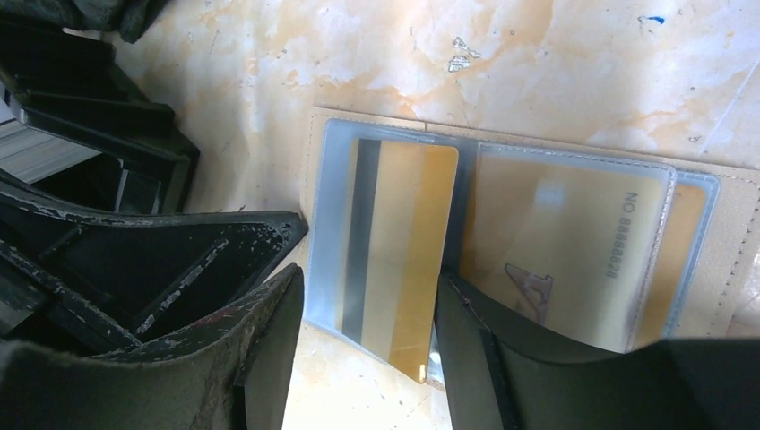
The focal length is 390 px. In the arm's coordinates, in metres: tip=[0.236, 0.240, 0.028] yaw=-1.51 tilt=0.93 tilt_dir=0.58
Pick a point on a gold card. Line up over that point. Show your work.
Gold card: at (395, 243)
Where the gripper would land: (385, 265)
Gap right in the image ≈ 0.005 m
Gap up in the image ≈ 0.010 m
Image right, in the arm's axes = (cos(yaw), sin(yaw)) = (cos(-1.51), sin(-1.51)) = (0.061, -0.998)
Image up, in the arm's axes = (-sin(yaw), cos(yaw)) = (0.998, 0.061)
Move = gap right * image right + gap up * image up = 0.005 * (0.061, -0.998) + 0.010 * (0.998, 0.061) = (0.010, -0.004) m
Target = tip + move = (0.236, 0.240) + (0.010, -0.004) = (0.246, 0.236) m
Length of the move = sqrt(0.010^2 + (-0.004)^2) = 0.011 m
Already lined up (within 0.02 m)? 0.011 < 0.02, so yes
